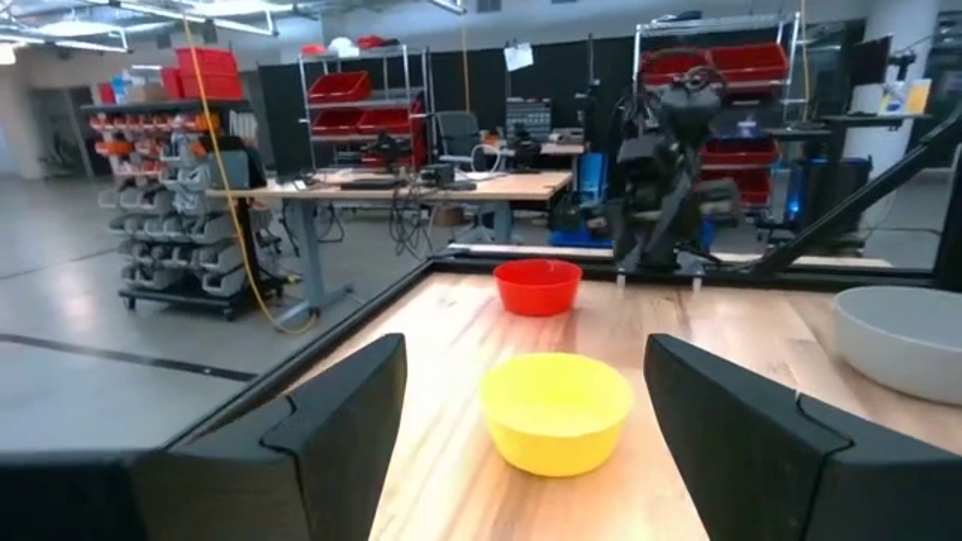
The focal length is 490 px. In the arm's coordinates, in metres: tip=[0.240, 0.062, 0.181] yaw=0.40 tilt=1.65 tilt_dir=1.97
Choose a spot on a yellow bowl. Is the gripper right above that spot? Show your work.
Yellow bowl: pixel (555, 412)
Where the gripper would land: below the image
Offset right in the image ~ 0.043 m
Offset up in the image ~ 0.259 m
Image right, in the arm's axes = (cos(yaw), sin(yaw)) = (cos(0.40), sin(0.40)) = (0.921, 0.389)
Image up, in the arm's axes = (-sin(yaw), cos(yaw)) = (-0.389, 0.921)
Move = offset right * image right + offset up * image up = 0.043 * (0.921, 0.389) + 0.259 * (-0.389, 0.921) = (-0.061, 0.255) m
New position = tip + move = (0.240, 0.062) + (-0.061, 0.255) = (0.179, 0.317) m
Length of the move = sqrt((-0.061)**2 + 0.255**2) = 0.262 m
Lined up (within 0.02 m)? 0.262 >= 0.02, so no
